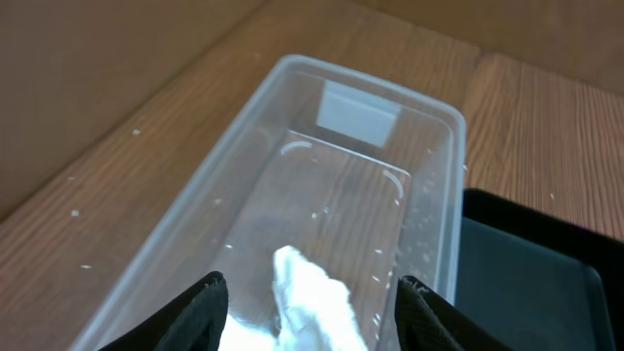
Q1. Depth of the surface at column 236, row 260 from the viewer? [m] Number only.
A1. 0.288

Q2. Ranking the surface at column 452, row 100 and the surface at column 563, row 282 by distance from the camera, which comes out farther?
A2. surface at column 452, row 100

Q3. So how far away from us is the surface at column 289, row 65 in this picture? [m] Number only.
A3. 0.300

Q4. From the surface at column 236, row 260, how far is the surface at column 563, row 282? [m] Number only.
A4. 0.325

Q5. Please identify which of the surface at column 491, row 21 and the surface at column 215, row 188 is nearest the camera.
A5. surface at column 215, row 188

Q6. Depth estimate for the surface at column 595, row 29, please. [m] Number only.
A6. 0.485

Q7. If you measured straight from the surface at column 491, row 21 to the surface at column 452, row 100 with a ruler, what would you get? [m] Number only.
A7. 0.191

